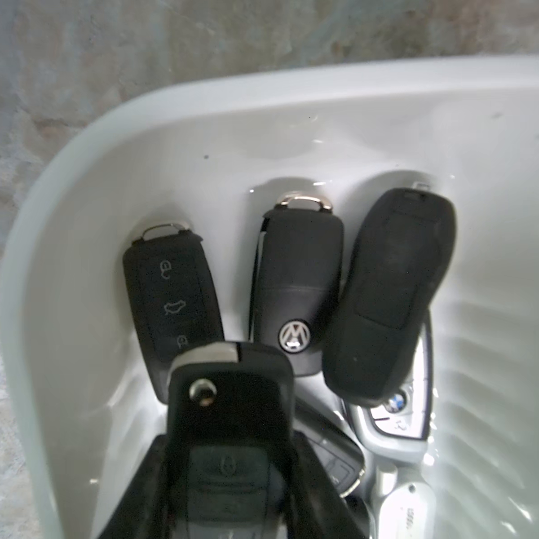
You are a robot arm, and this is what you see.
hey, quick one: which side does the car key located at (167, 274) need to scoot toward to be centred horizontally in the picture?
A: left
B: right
B
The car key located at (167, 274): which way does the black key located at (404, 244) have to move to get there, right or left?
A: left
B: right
A
